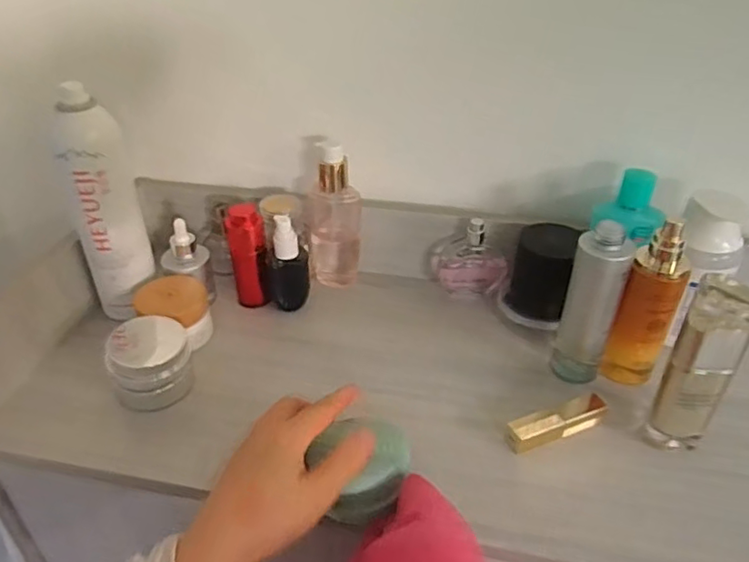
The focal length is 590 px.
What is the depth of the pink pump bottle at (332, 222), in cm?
60.4
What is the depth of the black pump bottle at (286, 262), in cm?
57.1
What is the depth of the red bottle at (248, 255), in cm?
59.3
